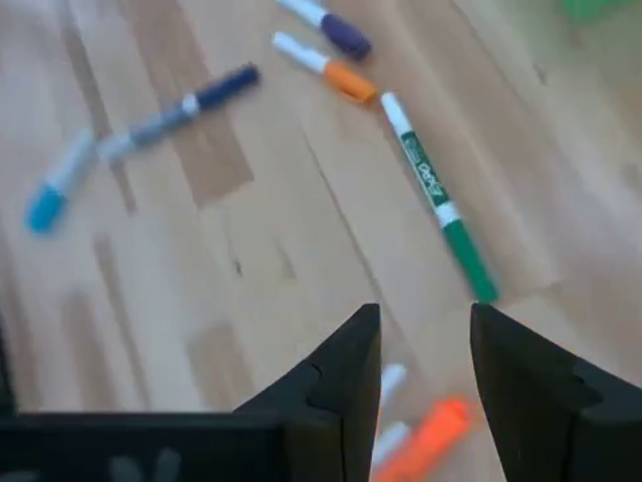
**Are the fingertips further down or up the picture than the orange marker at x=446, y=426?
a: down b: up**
b

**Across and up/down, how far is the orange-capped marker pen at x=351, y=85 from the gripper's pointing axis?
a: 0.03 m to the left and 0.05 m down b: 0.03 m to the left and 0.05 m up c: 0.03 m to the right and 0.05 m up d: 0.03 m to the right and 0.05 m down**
b

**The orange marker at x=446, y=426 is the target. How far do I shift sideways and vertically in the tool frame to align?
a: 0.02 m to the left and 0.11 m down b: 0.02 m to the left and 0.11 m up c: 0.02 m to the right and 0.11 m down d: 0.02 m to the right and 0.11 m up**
c

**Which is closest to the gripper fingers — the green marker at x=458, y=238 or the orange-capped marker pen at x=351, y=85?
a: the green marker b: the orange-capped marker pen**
a

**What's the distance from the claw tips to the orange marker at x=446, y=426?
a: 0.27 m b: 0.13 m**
b

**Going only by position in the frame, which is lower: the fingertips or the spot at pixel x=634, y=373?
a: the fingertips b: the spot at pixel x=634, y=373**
b

